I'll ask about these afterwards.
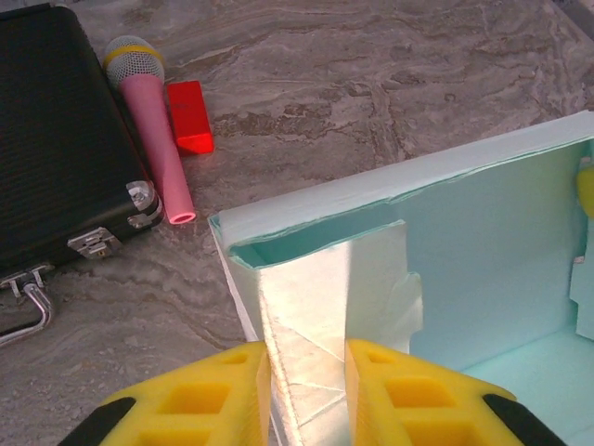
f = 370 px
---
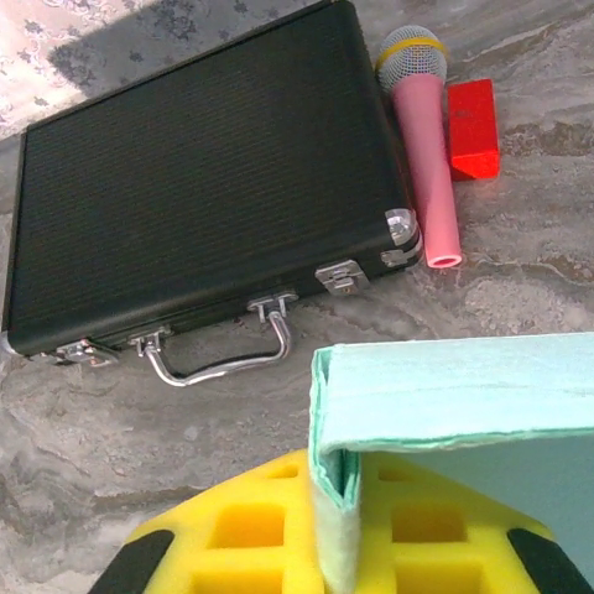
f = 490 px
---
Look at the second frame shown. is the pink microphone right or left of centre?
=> right
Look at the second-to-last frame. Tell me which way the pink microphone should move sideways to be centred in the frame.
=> right
